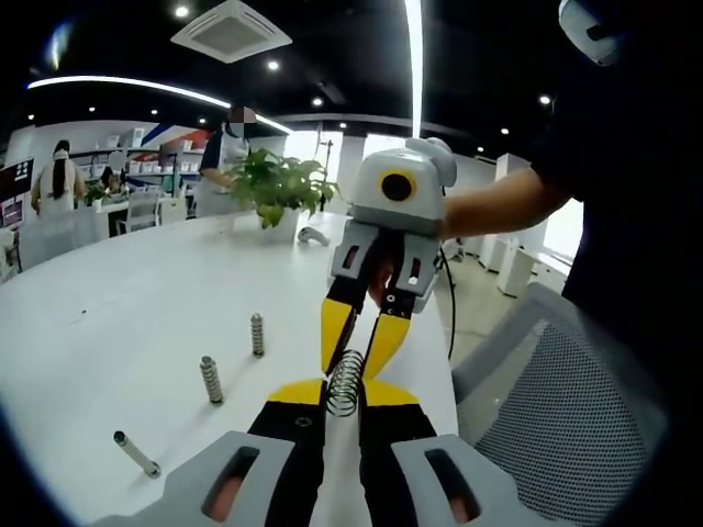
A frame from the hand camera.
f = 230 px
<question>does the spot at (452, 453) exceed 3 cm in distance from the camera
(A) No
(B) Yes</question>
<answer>B</answer>
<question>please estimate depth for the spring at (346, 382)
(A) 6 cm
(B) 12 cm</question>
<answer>B</answer>
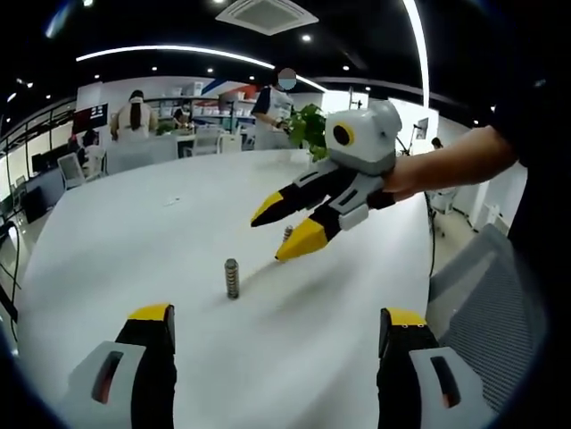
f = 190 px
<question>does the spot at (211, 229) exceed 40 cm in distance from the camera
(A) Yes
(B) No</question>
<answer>B</answer>
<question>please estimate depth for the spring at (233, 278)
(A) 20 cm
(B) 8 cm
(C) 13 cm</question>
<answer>A</answer>
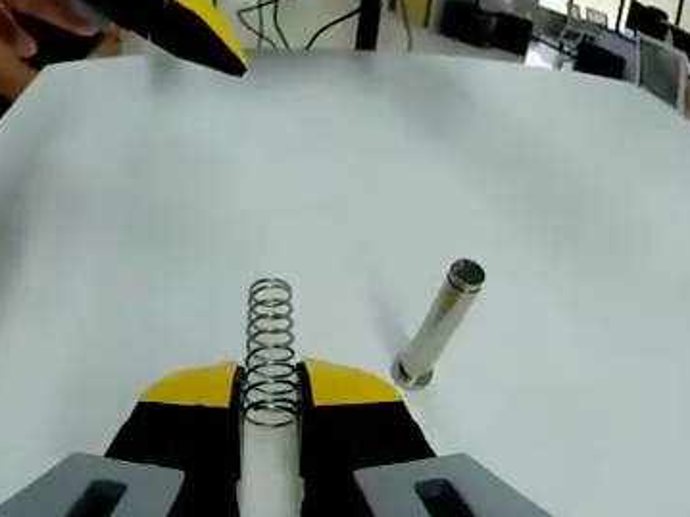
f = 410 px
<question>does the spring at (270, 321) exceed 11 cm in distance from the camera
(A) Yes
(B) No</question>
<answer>A</answer>
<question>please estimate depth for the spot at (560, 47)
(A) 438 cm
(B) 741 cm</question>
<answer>A</answer>
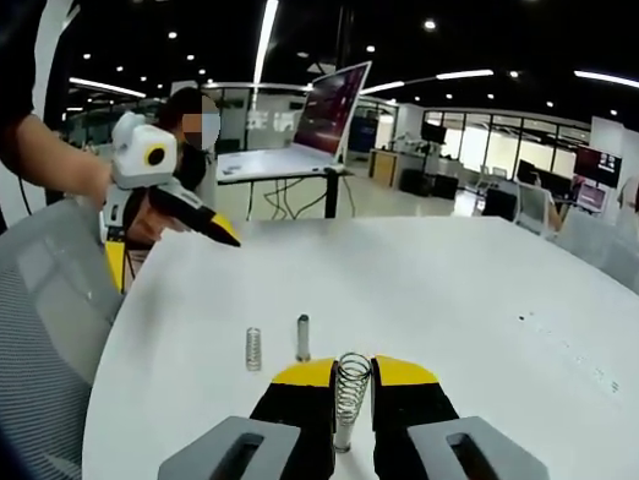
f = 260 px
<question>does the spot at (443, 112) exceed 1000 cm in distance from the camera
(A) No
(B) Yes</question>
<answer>A</answer>
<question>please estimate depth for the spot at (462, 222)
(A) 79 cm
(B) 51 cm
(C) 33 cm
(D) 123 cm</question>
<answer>A</answer>
